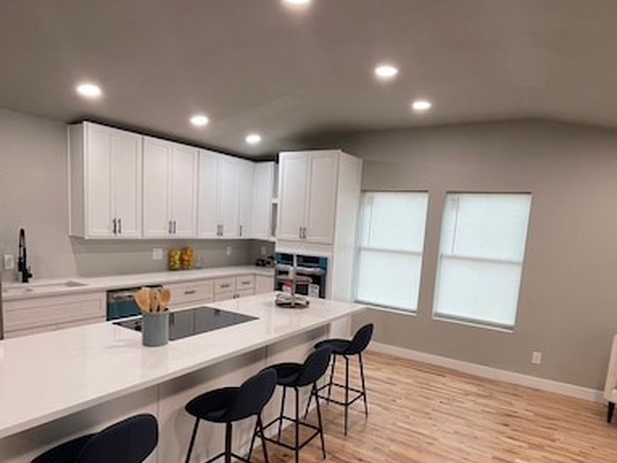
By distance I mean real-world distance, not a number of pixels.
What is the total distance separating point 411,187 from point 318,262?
1426mm

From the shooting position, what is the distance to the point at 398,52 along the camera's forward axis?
2.73 m

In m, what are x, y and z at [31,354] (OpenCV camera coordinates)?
(-1.30, 0.58, 1.86)

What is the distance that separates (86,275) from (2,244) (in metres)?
0.84

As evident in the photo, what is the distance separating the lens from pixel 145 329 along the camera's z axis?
2.06 m

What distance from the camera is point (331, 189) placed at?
4.96 m

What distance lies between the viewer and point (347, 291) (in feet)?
17.3

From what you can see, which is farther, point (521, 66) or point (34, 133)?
point (34, 133)

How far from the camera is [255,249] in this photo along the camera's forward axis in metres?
6.60

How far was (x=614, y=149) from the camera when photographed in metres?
4.06

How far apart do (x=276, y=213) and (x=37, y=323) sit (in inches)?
129

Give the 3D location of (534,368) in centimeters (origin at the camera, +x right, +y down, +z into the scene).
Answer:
(243, 150, 430)

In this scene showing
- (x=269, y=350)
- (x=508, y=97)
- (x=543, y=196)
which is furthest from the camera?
(x=543, y=196)

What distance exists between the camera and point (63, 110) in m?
3.89

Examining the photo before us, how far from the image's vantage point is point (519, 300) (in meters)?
4.41

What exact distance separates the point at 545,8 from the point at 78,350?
2765mm

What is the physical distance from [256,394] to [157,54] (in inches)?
86.8

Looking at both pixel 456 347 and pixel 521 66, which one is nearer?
pixel 521 66

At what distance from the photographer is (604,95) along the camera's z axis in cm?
321

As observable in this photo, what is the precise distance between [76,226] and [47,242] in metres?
0.31

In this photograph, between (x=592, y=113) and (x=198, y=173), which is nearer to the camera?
(x=592, y=113)

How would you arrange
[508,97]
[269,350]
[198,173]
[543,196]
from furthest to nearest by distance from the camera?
[198,173]
[543,196]
[508,97]
[269,350]

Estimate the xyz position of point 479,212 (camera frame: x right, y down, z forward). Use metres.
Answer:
(1.94, -0.18, 4.76)
